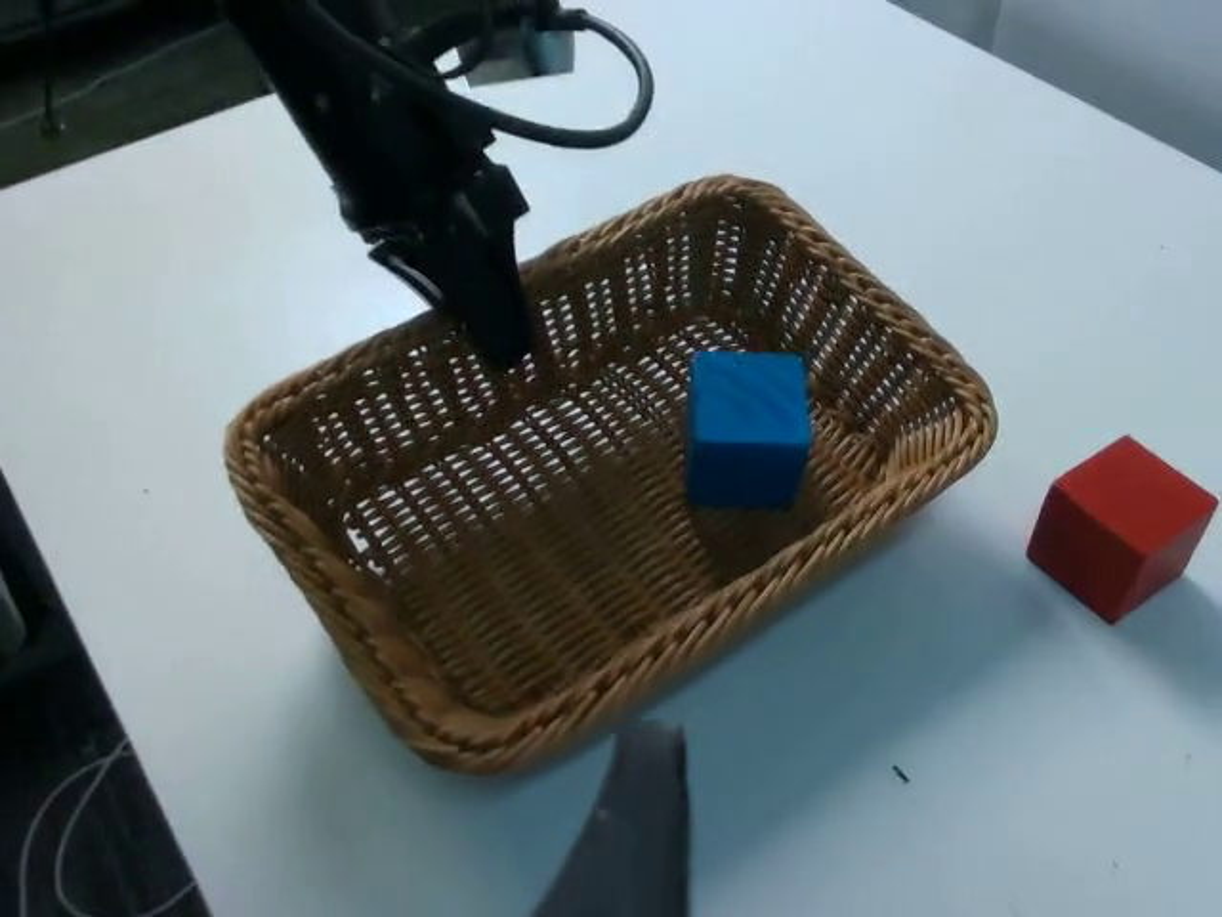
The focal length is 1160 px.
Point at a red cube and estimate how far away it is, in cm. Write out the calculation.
Pixel: (1119, 526)
Edge pixels: (1067, 591), (1167, 465)
Apparent size = sqrt((1167 - 1067)^2 + (591 - 465)^2) = 161 px
Actual size ≈ 6.8 cm
Depth = focal length * actual size / apparent size = 1160 * 6.8 / 161 = 49.0 cm
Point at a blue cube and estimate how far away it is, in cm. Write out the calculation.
Pixel: (747, 425)
Edge pixels: (749, 352), (749, 509)
Apparent size = 509 - 352 = 157 px
Actual size ≈ 7.3 cm
Depth = focal length * actual size / apparent size = 1160 * 7.3 / 157 = 53.9 cm
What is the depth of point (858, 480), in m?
0.56
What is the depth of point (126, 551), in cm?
56.0
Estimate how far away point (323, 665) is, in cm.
51.2
